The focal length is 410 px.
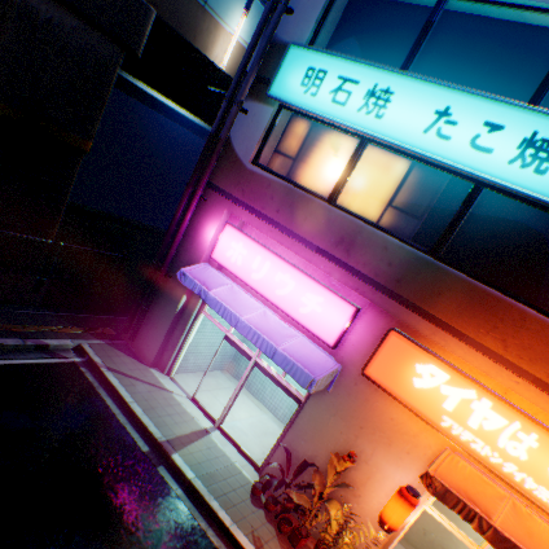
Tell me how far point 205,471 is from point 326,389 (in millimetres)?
3539

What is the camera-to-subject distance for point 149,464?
29.5 feet

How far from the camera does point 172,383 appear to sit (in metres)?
12.3

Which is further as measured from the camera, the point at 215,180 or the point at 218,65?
the point at 218,65

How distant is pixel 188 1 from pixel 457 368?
13.7 meters

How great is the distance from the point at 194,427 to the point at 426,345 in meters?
6.36

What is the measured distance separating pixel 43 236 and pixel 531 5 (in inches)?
536

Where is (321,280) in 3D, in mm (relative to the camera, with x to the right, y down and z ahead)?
(1138, 195, 10363)

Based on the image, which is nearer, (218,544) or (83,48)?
(218,544)

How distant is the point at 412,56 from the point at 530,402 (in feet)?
24.0

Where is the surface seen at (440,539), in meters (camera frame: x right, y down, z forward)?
(4.40, 7.04, 10.45)

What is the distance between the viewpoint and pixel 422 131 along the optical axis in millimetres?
8943

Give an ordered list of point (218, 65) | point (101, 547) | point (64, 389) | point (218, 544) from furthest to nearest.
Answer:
point (218, 65) → point (64, 389) → point (218, 544) → point (101, 547)

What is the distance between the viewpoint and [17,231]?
41.6 feet

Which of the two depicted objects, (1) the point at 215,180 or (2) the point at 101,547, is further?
(1) the point at 215,180

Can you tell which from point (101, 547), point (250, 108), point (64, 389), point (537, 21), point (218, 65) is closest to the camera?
point (101, 547)

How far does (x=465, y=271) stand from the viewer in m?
8.25

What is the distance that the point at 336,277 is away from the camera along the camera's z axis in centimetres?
957

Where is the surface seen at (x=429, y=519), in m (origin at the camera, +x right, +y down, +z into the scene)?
(4.16, 6.64, 10.68)

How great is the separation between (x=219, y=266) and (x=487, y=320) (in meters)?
7.04

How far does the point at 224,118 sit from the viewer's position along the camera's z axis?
1187cm

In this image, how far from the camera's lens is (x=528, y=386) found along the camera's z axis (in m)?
7.27

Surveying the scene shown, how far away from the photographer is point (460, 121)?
8.58 meters
